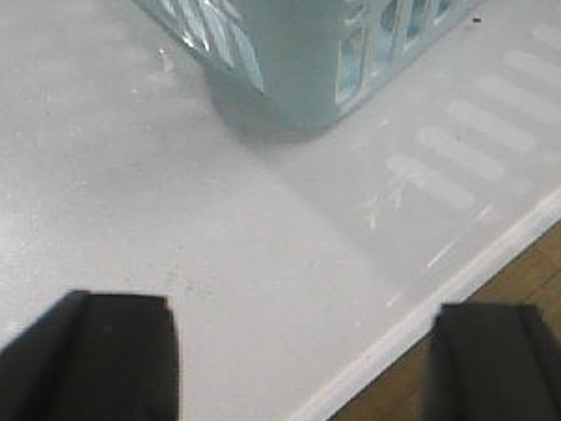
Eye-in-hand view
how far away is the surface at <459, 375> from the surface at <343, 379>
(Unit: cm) 26.6 centimetres or so.
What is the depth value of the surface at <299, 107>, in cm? 37.4 centimetres from the camera.
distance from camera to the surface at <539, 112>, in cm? 40.0 centimetres from the camera.
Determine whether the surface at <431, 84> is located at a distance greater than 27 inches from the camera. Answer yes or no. no
